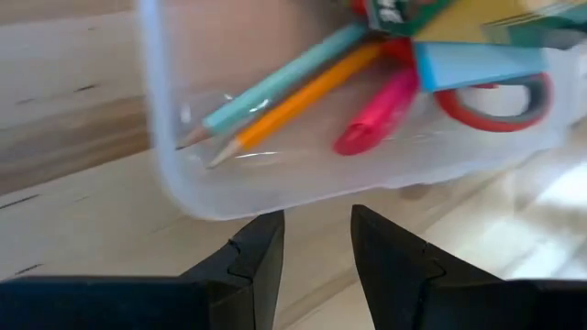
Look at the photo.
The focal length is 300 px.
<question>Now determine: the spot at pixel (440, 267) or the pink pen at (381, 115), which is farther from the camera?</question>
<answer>The pink pen at (381, 115).</answer>
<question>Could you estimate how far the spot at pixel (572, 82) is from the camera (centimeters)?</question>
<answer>Approximately 25.6 centimeters.</answer>
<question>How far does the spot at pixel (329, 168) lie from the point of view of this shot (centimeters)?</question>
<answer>Approximately 14.0 centimeters.</answer>
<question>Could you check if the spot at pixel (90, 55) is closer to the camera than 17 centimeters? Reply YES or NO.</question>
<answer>YES.</answer>
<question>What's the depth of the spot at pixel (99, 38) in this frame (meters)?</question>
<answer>Approximately 0.095 meters.</answer>
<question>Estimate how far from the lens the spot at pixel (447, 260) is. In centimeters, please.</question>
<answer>Approximately 6.6 centimeters.</answer>
